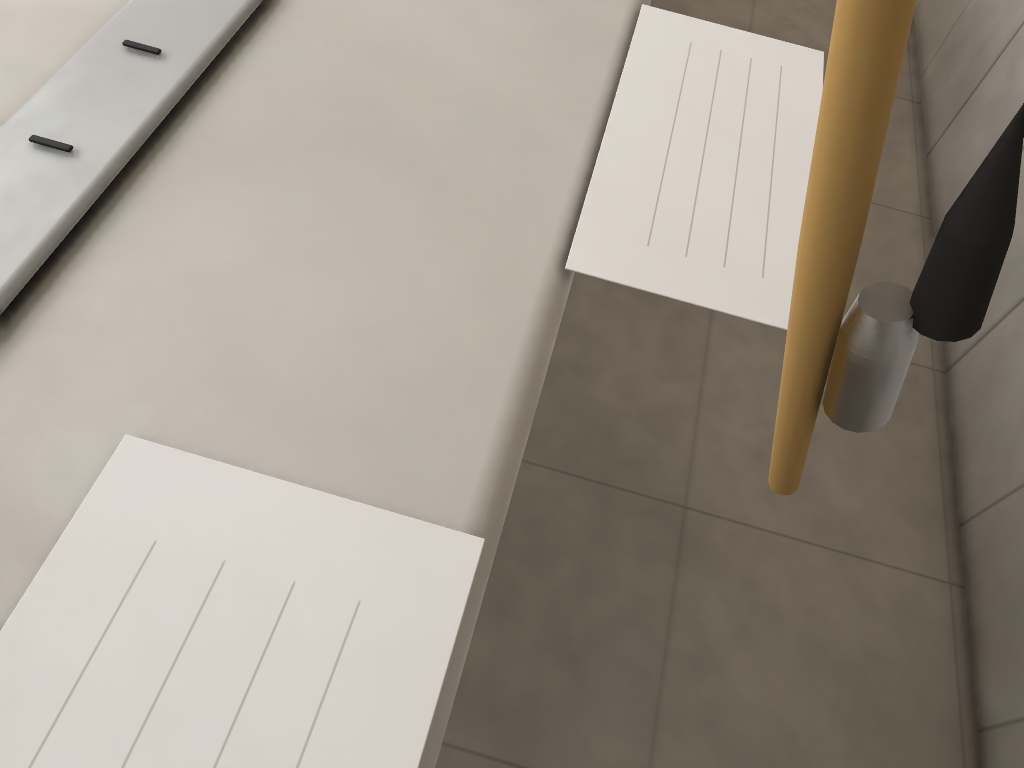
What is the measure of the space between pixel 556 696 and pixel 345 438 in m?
0.772

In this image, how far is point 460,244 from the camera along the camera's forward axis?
36.0 cm

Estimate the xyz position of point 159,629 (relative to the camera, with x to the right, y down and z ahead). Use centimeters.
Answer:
(-11.5, 8.0, 24.9)

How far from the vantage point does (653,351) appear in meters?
1.283

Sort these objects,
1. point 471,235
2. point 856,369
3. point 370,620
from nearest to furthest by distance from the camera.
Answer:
point 856,369, point 370,620, point 471,235

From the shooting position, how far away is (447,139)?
40.0cm

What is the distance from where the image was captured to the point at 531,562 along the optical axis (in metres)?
1.055

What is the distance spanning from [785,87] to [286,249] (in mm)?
313

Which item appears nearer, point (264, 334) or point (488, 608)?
point (264, 334)

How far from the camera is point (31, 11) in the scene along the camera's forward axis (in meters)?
0.415

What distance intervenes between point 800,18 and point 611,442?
1383mm

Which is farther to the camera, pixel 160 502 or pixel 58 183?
pixel 58 183

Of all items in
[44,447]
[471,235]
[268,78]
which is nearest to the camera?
[44,447]

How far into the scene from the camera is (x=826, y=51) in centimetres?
185.6

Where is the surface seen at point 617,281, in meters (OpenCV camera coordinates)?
(0.049, -0.048, 0.357)

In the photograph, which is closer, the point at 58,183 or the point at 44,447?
the point at 44,447

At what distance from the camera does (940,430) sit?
126.7 cm

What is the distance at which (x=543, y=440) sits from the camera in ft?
3.816

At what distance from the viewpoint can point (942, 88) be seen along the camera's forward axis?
1.691m

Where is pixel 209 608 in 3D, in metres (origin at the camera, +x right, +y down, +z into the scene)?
(-0.101, 0.075, 0.254)

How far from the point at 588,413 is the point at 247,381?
923 millimetres

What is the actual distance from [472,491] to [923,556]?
3.518 feet

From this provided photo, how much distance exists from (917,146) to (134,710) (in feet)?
6.171
